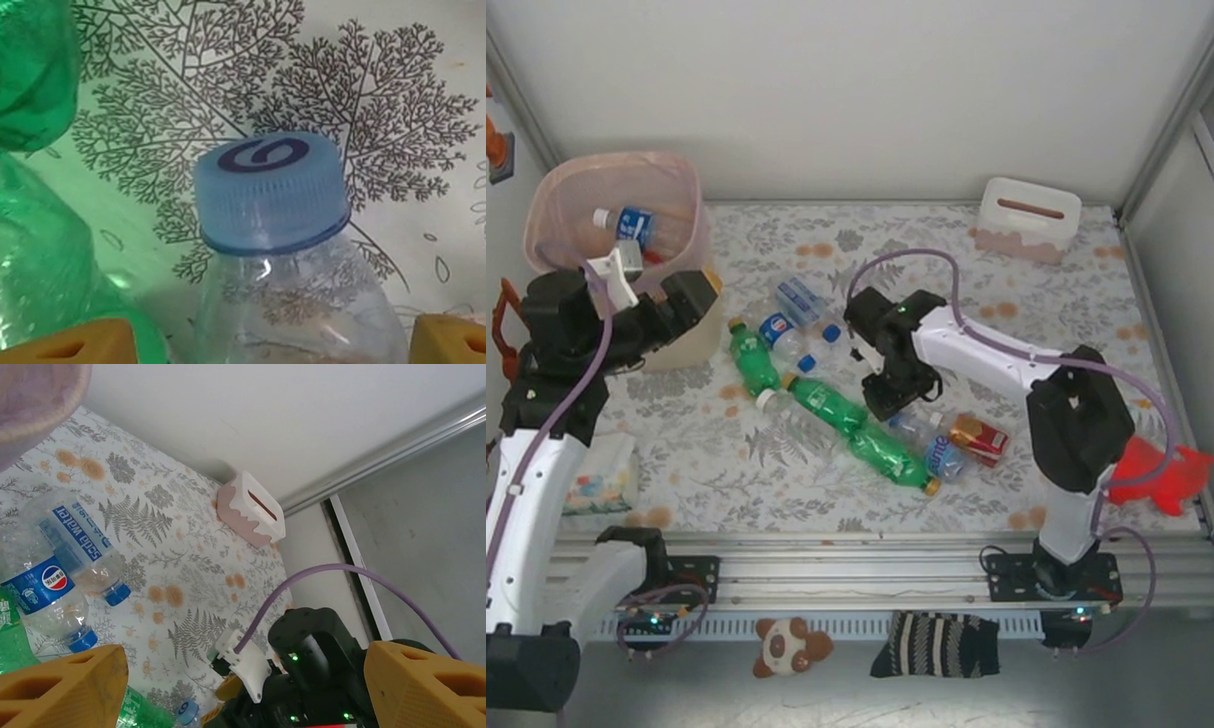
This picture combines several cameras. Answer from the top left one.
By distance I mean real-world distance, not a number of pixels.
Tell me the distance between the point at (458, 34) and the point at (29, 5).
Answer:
~9.2cm
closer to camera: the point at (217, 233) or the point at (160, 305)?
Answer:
The point at (217, 233)
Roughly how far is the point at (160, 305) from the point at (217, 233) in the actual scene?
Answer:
~6.0cm
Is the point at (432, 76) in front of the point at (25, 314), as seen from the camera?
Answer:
Nope
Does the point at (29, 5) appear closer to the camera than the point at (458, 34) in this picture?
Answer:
Yep
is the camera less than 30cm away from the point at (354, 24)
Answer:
Yep
